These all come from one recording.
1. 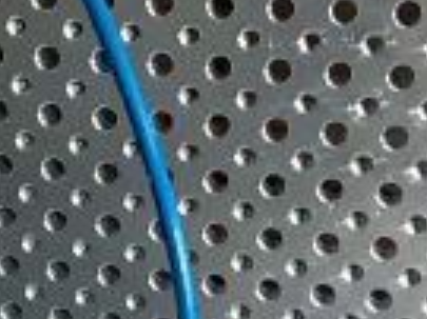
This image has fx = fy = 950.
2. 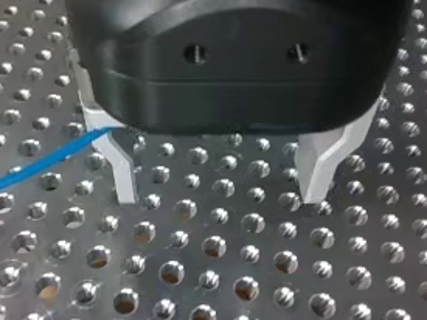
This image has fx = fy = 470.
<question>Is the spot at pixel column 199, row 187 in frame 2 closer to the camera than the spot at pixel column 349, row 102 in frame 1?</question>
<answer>yes</answer>
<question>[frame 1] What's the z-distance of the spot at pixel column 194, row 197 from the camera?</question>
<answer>approx. 0.340 metres</answer>
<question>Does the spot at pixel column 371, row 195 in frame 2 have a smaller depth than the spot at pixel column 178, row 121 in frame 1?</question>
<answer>yes</answer>
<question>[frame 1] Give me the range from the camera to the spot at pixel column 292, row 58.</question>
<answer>approx. 0.320 metres</answer>
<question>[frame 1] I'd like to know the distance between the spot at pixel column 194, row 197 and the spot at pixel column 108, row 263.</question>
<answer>approx. 0.043 metres</answer>
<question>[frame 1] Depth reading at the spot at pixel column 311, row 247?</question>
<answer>approx. 0.337 metres</answer>
